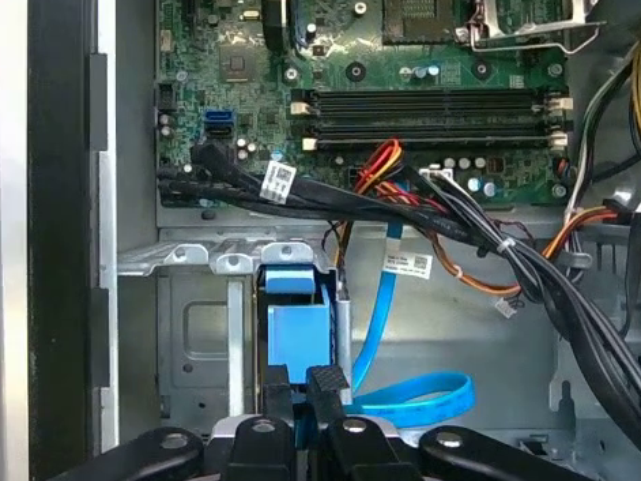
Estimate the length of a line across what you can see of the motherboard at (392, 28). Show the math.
Actual size ≈ 22.0 cm
Edges: (158, 28), (535, 28)
Size in pixels = 535 − 158 = 377 px
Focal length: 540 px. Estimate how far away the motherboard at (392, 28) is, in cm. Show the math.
Distance = focal length × actual size ÷ size in pixels = 540 × 22.0 ÷ 377 = 31.5 cm
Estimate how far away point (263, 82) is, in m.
0.33
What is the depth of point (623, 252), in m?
0.26
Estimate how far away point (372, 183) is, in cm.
26.2
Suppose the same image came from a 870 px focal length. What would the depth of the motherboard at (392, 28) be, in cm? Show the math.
Distance = focal length × actual size ÷ size in pixels = 870 × 22.0 ÷ 377 = 50.8 cm
